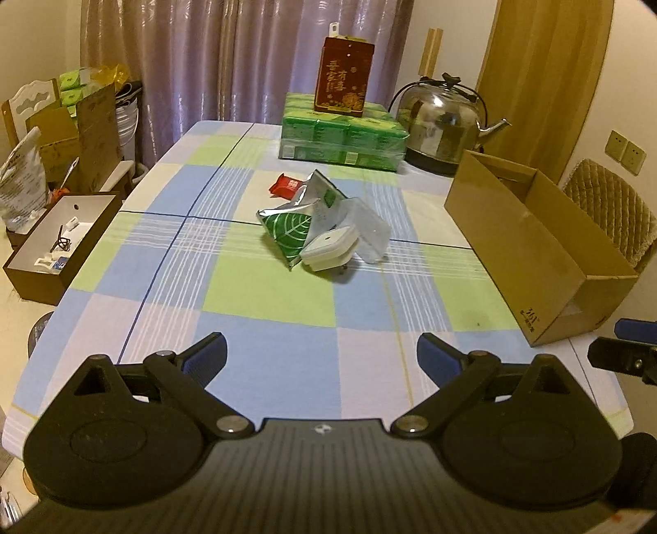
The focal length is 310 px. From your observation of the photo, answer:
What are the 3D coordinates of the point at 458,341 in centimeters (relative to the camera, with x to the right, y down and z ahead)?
(16.0, 9.4, 33.1)

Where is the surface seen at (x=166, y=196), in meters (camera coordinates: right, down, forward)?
(-0.260, -0.109, 0.457)

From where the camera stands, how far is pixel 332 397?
26.2 cm

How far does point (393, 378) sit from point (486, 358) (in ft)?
0.705

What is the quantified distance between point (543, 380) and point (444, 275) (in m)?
0.363

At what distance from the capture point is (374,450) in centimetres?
5.2

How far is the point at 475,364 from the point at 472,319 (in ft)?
1.028

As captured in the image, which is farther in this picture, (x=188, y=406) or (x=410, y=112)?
(x=410, y=112)

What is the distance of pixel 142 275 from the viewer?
330 millimetres

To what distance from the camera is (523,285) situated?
13.96 inches

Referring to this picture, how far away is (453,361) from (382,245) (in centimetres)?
31.1

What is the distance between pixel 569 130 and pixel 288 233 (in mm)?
1072

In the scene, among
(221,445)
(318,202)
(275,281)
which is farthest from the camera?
(318,202)

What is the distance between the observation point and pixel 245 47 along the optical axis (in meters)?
1.210

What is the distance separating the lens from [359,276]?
15.43 inches

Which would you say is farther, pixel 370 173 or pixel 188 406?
pixel 370 173

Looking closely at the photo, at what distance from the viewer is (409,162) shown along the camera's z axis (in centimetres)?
70.4

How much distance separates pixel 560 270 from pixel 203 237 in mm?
466

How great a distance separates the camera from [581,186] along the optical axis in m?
0.726

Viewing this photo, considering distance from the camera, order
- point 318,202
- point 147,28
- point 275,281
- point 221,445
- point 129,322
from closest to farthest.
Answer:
point 221,445 → point 129,322 → point 275,281 → point 318,202 → point 147,28

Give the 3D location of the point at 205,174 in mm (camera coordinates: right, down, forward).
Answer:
(-217, -162, 524)

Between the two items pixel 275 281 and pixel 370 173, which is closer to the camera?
pixel 275 281

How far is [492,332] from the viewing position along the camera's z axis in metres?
0.347
